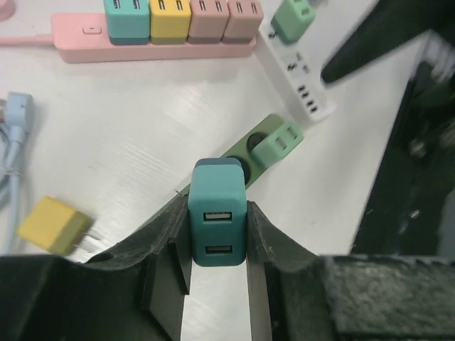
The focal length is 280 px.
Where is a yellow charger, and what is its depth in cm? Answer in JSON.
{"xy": [53, 226], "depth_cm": 24.4}
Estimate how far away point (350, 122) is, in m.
0.408
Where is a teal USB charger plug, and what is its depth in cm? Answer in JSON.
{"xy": [217, 217], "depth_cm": 11.8}
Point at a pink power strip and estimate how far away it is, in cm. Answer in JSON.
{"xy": [153, 47], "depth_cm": 31.6}
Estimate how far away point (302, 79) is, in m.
0.364
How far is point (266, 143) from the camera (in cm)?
27.3
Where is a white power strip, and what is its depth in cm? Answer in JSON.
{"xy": [298, 85], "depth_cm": 35.9}
